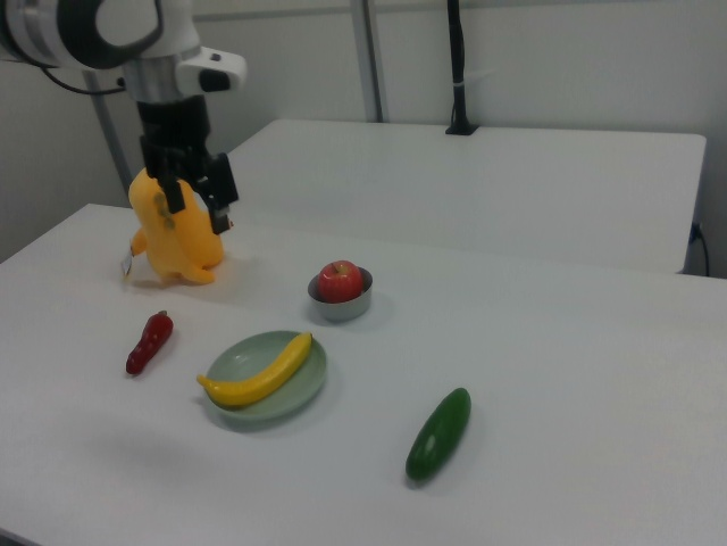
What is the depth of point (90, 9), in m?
0.612
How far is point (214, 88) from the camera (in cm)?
74.4
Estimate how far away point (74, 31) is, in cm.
61.5
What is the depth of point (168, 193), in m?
0.873
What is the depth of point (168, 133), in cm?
76.5
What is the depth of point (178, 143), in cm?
77.3
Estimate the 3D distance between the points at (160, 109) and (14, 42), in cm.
15.4
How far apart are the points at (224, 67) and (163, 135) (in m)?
0.104
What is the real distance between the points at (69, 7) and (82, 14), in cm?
1.1
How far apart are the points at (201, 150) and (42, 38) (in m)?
0.208
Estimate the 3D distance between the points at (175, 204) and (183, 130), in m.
0.144
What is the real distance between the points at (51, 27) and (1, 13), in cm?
6.8
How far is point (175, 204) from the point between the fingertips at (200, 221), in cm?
4.6
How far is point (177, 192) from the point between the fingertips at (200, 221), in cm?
5.1
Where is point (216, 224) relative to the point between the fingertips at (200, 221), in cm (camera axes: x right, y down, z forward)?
2.9, 0.7, -4.3
